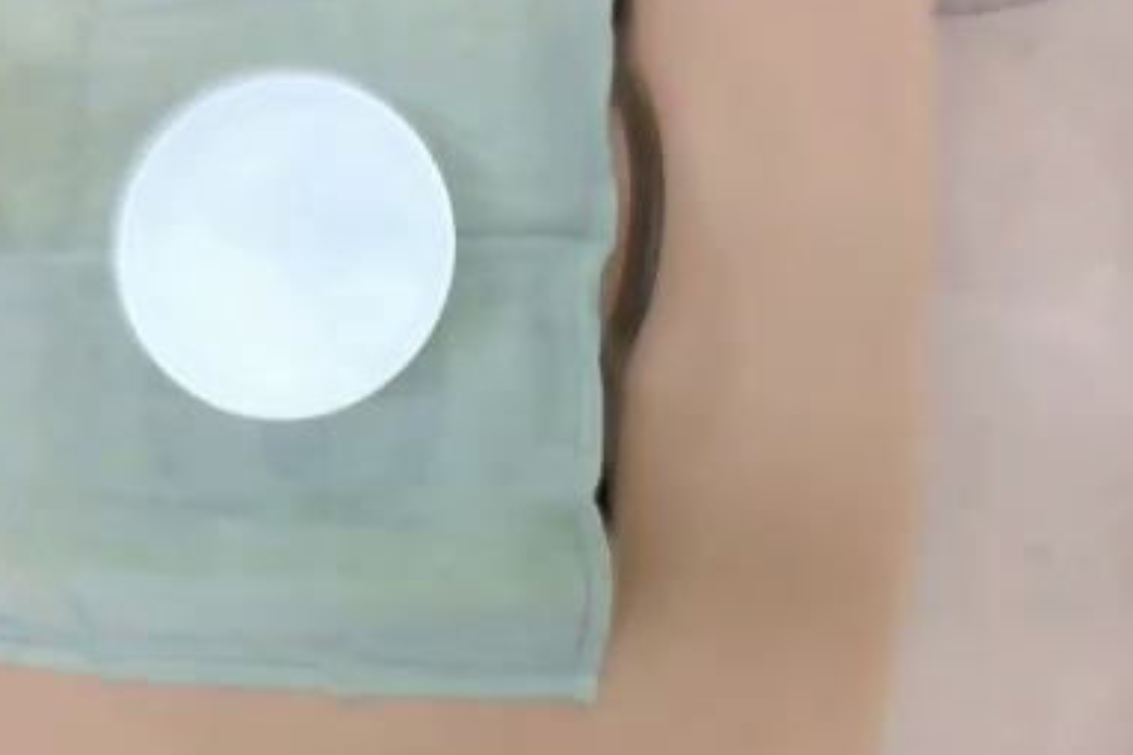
What's the grasp width for the blue bowl at (282, 241)? Reply in plain English.
About 11.5 cm.

Work out how far the blue bowl at (282, 241) is from the camera's viewpoint. Reply in plain English.
Roughly 33.8 cm from the viewpoint.

